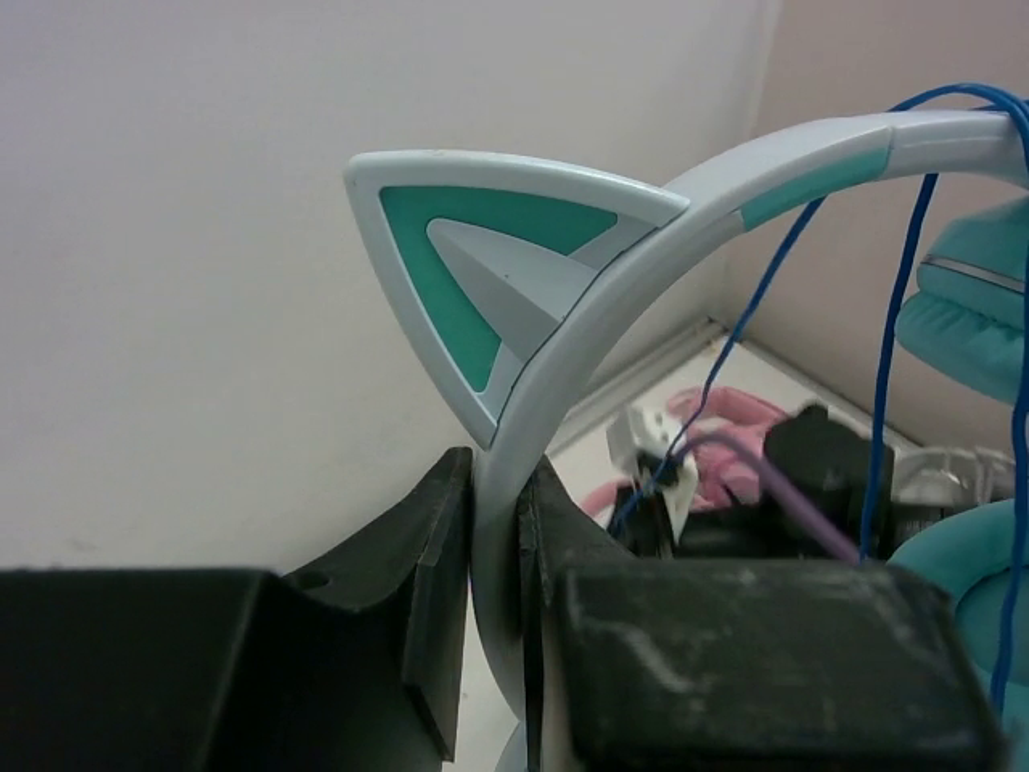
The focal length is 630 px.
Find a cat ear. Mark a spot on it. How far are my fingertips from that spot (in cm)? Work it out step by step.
Where the fingertips would meet: pixel (494, 463), depth ≈ 14.9 cm
Cat ear: pixel (487, 245), depth ≈ 10.0 cm
Ahead = object depth − fingertip depth = 10.0 − 14.9 = -4.9 cm
Right of the fingertips ≈ 0.1 cm
Down from the fingertips ≈ -4.0 cm
Total distance = √(ahead² + right² + down²) = √((-4.9)² + 0.1² + (-4.0)²) = 6.3 cm
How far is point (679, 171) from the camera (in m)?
0.795
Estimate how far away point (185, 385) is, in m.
0.515
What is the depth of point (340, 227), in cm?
52.9
